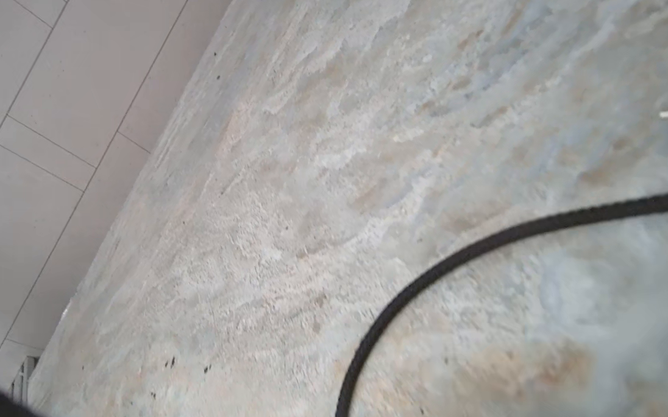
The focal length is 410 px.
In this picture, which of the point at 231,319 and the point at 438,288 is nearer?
the point at 438,288

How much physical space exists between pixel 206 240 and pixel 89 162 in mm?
376

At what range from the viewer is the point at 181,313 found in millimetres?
287

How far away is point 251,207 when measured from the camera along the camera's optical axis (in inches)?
11.31

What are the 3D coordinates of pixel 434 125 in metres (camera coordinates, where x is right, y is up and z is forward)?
(0.044, 0.034, 0.203)

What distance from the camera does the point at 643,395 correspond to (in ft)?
0.347

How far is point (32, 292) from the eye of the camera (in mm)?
549

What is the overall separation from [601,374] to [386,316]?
2.86 inches

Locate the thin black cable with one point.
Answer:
(343, 412)

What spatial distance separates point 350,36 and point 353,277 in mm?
180

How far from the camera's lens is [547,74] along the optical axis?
0.176 metres

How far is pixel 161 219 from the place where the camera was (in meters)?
0.410

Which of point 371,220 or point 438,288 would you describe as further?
point 371,220

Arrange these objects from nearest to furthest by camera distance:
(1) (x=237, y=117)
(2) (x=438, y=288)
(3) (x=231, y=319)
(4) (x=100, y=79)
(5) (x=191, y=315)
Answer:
(2) (x=438, y=288)
(3) (x=231, y=319)
(5) (x=191, y=315)
(1) (x=237, y=117)
(4) (x=100, y=79)

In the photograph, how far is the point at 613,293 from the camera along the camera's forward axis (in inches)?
4.80

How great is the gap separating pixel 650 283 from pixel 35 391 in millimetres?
602

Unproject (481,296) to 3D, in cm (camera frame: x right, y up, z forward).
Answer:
(4.9, -2.9, 14.5)

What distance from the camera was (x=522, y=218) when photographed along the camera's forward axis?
151mm
